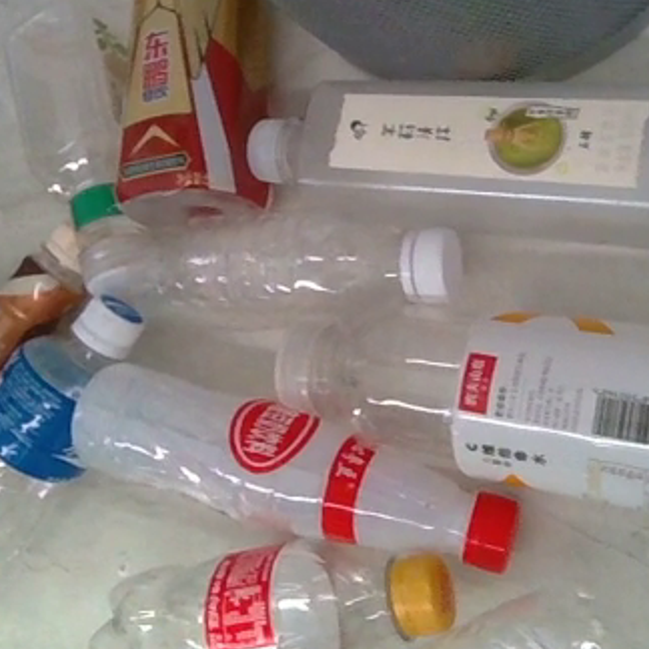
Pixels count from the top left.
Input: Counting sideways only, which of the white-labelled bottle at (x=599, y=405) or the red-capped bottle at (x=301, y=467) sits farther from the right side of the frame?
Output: The red-capped bottle
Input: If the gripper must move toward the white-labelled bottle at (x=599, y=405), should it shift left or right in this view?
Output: Right
